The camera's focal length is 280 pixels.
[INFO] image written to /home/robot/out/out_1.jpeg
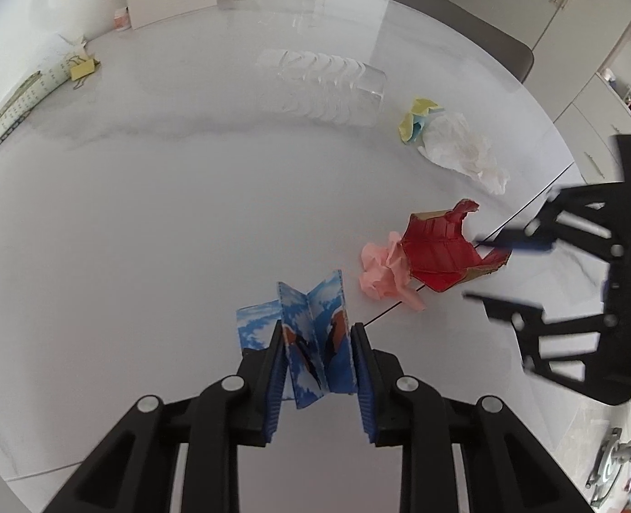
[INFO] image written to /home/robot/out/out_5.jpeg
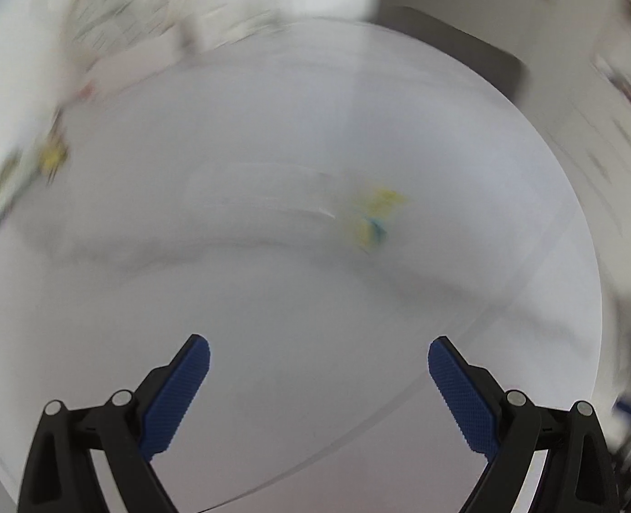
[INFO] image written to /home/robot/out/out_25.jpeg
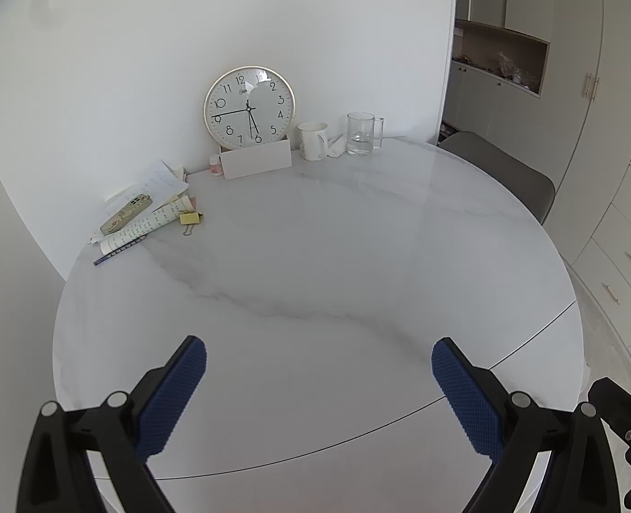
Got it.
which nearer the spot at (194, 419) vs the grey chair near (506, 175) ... The spot at (194, 419)
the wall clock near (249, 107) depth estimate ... 67.6 centimetres
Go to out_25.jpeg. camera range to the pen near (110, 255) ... 54.4 centimetres
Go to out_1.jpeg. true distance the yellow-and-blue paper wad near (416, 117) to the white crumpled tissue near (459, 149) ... 5.7 centimetres
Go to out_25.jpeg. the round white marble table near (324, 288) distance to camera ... 47.1 centimetres
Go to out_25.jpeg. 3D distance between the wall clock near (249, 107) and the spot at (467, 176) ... 66.3 centimetres
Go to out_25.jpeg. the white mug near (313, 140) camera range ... 73.8 centimetres
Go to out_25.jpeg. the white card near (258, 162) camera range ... 72.1 centimetres
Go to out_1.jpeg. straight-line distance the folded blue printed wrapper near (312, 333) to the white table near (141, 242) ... 15.4 centimetres
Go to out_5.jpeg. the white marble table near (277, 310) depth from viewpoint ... 22.7 centimetres
